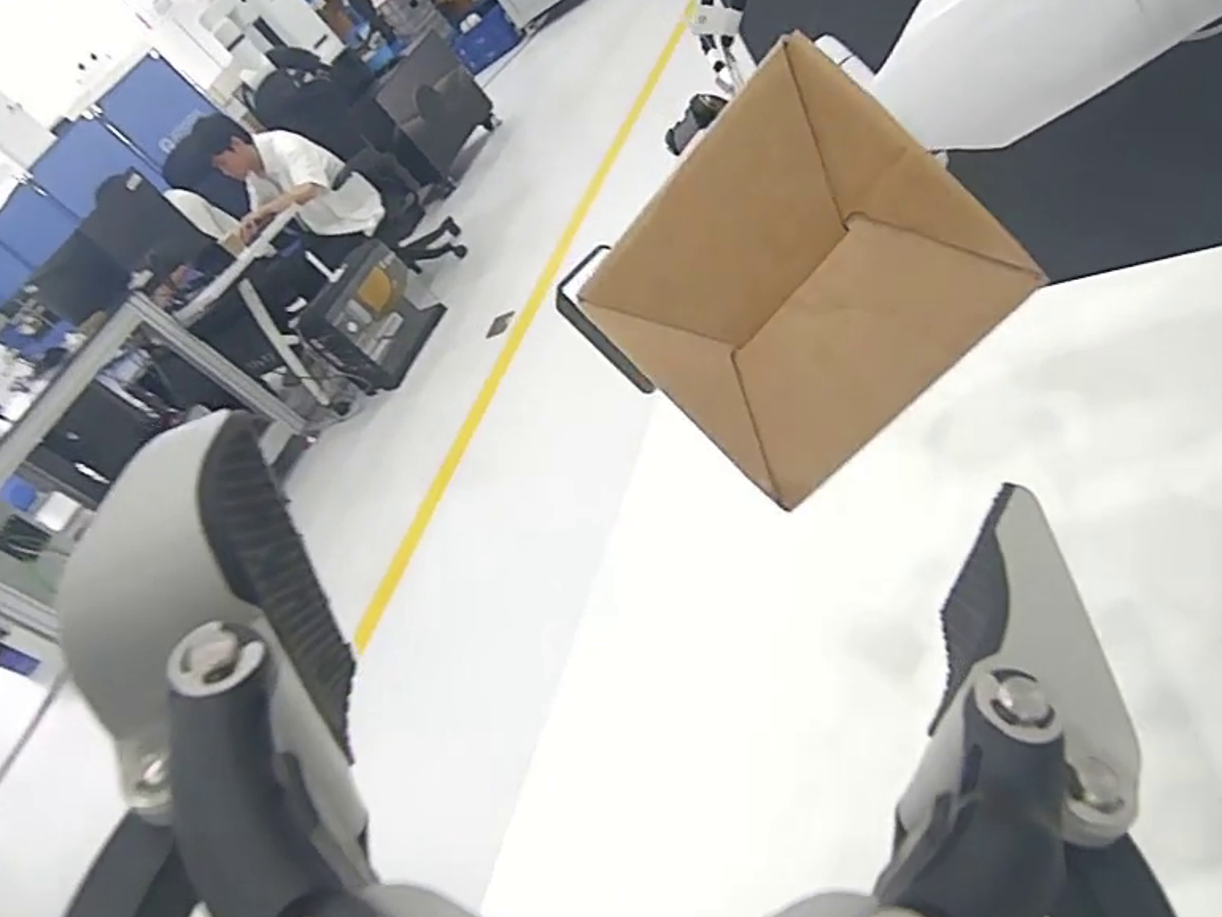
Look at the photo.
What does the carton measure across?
3.2 inches.
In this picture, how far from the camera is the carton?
7.7 inches.
